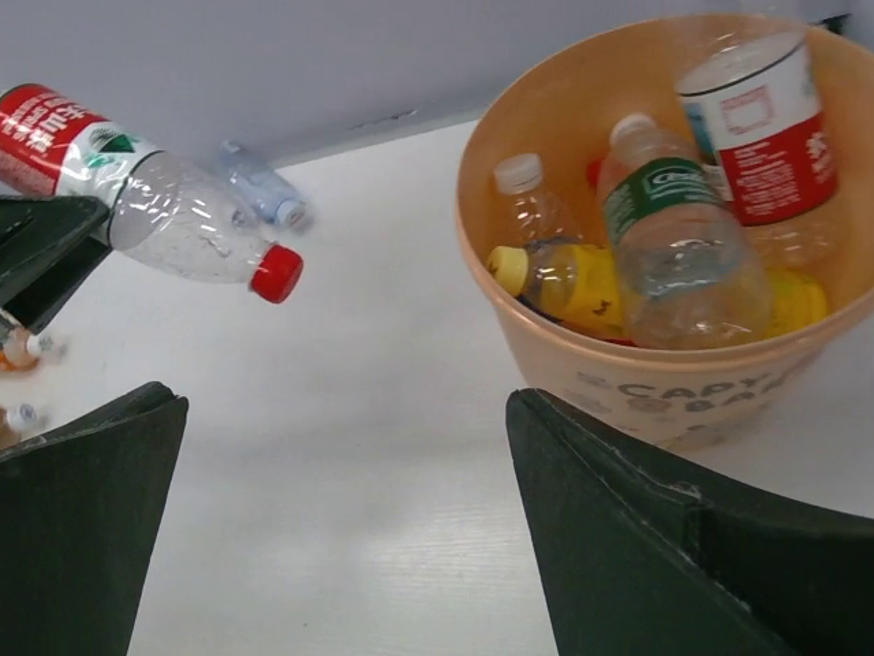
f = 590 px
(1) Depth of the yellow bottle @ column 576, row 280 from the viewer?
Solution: 35.9cm
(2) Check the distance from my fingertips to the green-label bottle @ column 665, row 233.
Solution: 21.9cm
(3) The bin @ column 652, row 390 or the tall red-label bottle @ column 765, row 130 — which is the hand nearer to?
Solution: the bin
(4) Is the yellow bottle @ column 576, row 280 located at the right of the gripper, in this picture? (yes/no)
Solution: yes
